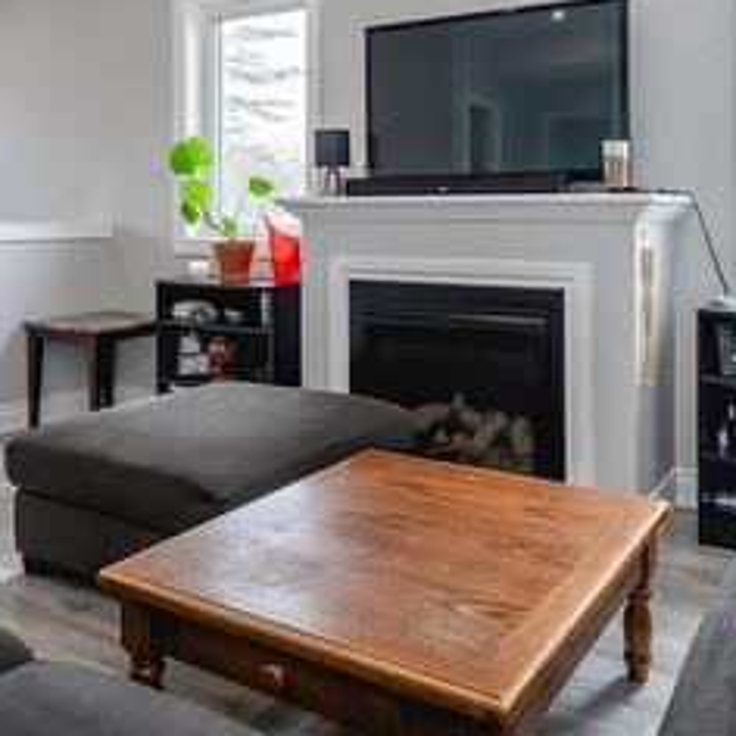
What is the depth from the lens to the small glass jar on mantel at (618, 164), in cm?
266.0
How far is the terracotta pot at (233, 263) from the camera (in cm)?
353.1
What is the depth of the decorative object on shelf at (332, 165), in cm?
322.5
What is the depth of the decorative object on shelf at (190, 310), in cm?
359.2
